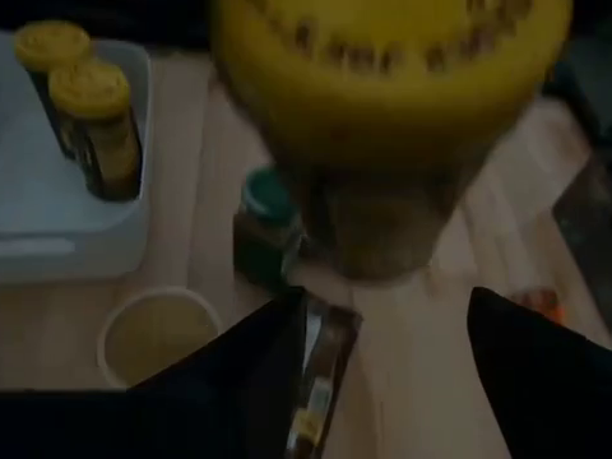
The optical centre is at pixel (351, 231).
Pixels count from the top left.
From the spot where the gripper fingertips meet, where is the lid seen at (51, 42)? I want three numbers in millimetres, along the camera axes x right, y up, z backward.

(-229, 156, -189)

